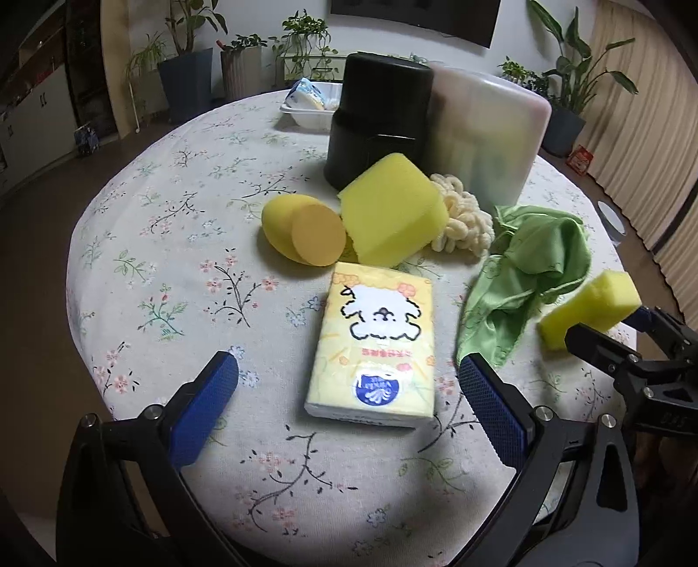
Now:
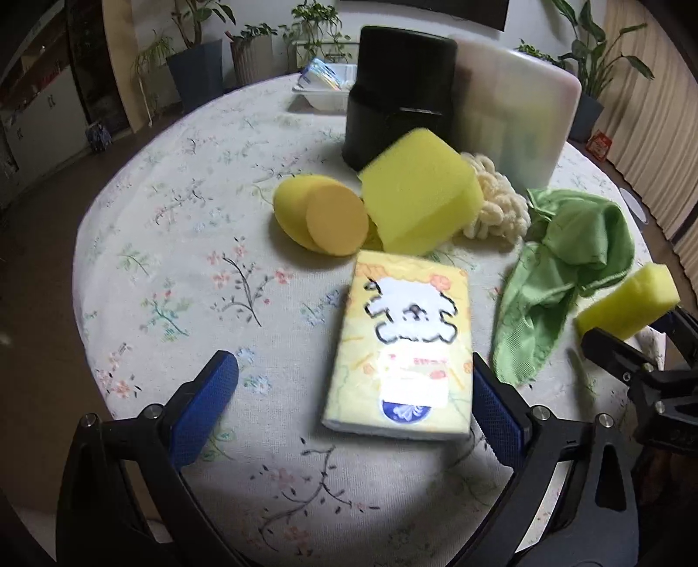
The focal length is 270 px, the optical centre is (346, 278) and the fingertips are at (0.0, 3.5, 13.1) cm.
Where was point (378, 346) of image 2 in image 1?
[352, 342]
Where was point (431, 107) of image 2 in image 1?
[405, 133]
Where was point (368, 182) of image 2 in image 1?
[346, 200]
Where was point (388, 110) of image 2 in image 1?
[367, 134]
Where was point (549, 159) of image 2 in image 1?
[517, 178]
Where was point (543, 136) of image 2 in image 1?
[511, 157]
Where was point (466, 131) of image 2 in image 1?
[438, 153]
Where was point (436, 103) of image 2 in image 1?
[411, 128]
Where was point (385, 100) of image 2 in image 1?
[364, 125]
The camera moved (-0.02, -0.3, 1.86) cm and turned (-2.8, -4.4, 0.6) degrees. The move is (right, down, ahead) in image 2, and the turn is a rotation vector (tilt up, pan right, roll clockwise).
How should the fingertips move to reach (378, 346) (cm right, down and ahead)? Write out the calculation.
Same point in image 1: (352, 342)
Lens distortion: small
With the camera's turn undone = (352, 342) rotated by (2.8, 4.4, -0.6) degrees = (373, 328)
Shift in y = 328 − 346 = -18 px
Pixels from centre = 328 − 278 = 50 px
Depth = (focal length × move down − pixels from centre × move ahead) ÷ shift = (270 × (-0.3) − 50 × 1.86) ÷ (-18) = (-81 − 93) ÷ (-18) = -174 ÷ (-18) = 9.7 cm
Right of the camera = (x − centre x) × depth ÷ focal length = (378 − 346) × 9.7 ÷ 270 = 1.1 cm
Down from the camera = (y − centre y) × depth ÷ focal length = (346 − 278) × 9.7 ÷ 270 = 2.4 cm
Offset = (right, down, depth) − fingertips = (1.1, 2.4, 9.7) − (0.0, 3.5, 13.1) = (1.1, -1.1, -3.4) cm
Between the fingers? no
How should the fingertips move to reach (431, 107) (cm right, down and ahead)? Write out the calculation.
Same point in image 1: (405, 133)
Lens distortion: too large to triangulate
Depth by eye ≈ 14.5 cm
Right of the camera ≈ 5.6 cm
Down from the camera ≈ -11.3 cm
Offset = (right, down, depth) − fingertips = (5.6, -11.3, 14.5) − (0.0, 3.5, 13.1) = (5.6, -14.8, 1.4) cm
Between the fingers? no
